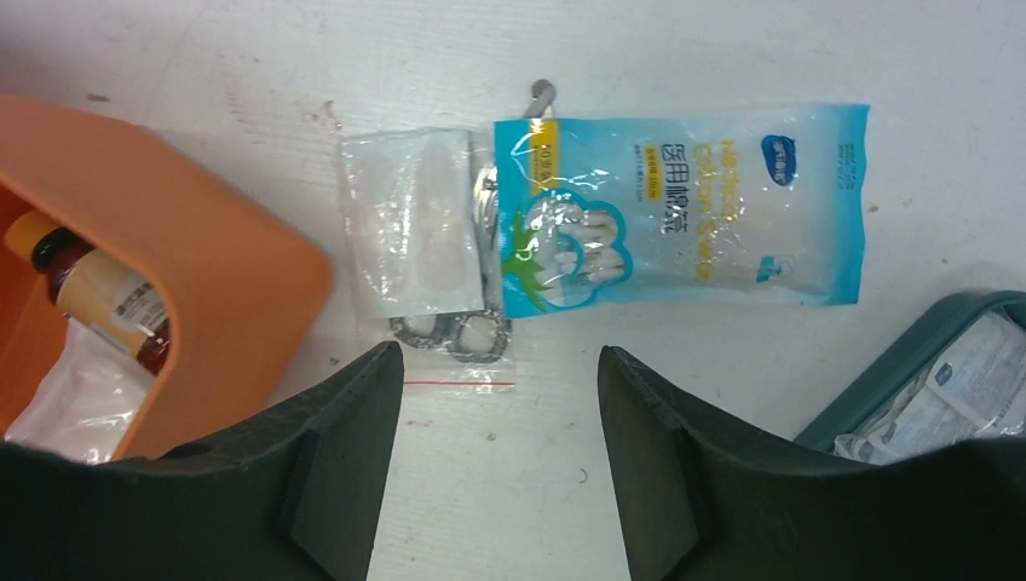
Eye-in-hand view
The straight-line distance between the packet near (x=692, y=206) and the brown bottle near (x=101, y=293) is 0.274 meters.
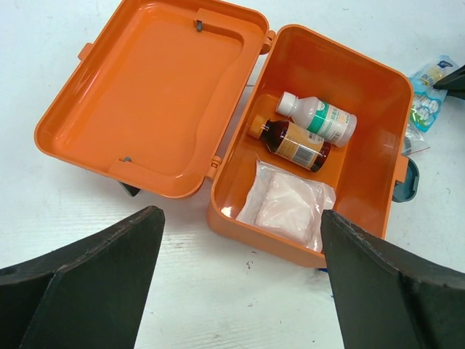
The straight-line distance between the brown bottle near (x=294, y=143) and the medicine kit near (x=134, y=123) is 0.180 meters.
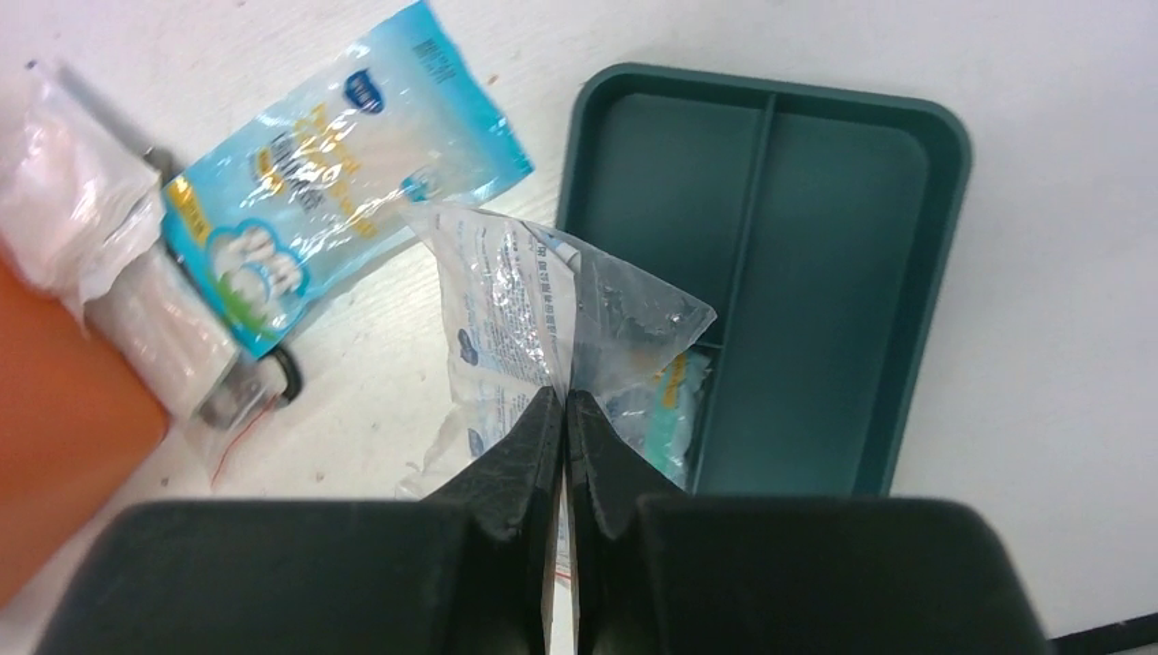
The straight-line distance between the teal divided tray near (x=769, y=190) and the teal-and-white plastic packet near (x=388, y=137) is 0.173 meters.
